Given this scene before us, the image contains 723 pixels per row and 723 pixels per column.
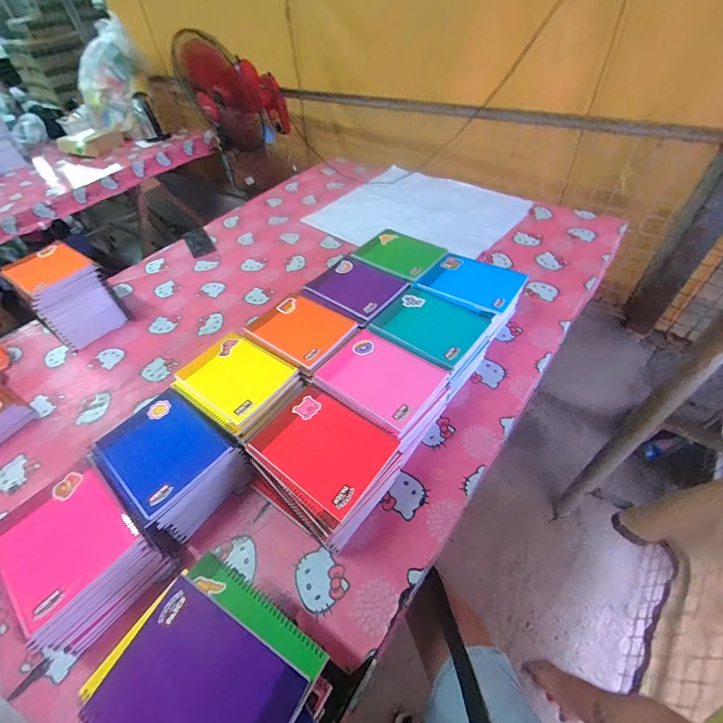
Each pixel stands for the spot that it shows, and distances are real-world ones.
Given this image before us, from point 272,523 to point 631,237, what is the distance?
4.880 ft

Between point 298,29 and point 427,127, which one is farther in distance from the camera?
point 298,29

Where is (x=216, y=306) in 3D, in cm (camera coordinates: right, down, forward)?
(-41.2, -15.7, 101.4)

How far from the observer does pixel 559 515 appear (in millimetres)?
1473

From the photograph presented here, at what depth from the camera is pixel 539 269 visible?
101.2 cm

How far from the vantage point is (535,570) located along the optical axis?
4.377ft

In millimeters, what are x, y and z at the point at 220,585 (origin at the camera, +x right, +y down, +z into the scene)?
(-177, 281, 445)

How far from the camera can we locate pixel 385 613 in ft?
1.672

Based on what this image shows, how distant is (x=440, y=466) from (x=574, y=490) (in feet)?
4.044

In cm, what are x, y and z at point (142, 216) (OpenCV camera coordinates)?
(-137.1, -90.6, 222.6)

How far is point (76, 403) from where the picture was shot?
835mm

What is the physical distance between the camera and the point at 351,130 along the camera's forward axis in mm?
1711

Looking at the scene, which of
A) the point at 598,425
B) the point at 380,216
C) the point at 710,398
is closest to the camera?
the point at 380,216

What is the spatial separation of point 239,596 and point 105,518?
25.4 centimetres

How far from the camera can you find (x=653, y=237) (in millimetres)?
1187

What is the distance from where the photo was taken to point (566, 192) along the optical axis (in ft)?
4.368

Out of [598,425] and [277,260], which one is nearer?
[277,260]

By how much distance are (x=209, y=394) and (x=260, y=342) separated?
0.488 ft

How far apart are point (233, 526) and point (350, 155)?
1839mm

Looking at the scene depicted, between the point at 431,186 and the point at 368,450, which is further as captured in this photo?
the point at 431,186

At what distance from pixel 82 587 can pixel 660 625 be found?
4.780 ft

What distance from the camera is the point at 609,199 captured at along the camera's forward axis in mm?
1230

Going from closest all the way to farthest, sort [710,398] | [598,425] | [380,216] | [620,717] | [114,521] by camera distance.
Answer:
1. [620,717]
2. [114,521]
3. [380,216]
4. [710,398]
5. [598,425]
